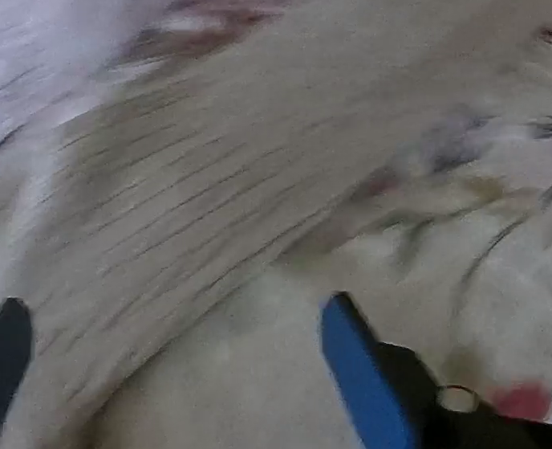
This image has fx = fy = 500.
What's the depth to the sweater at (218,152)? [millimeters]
Approx. 209 millimeters.

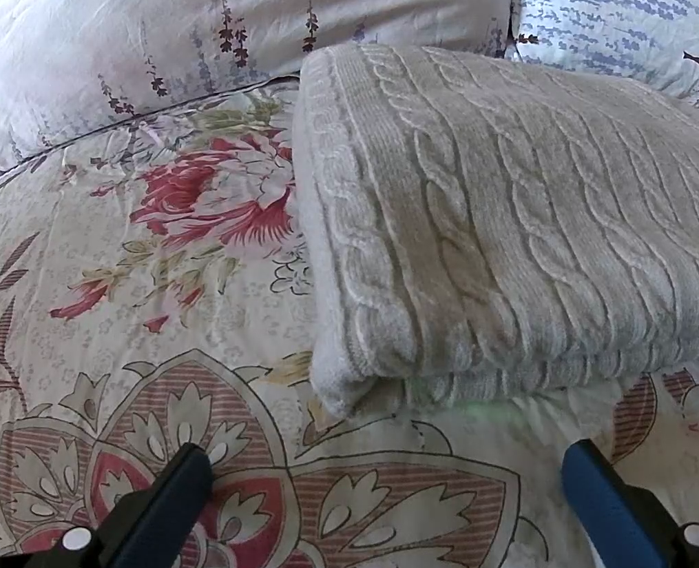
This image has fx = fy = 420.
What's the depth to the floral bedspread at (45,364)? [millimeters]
Approx. 137 millimeters.

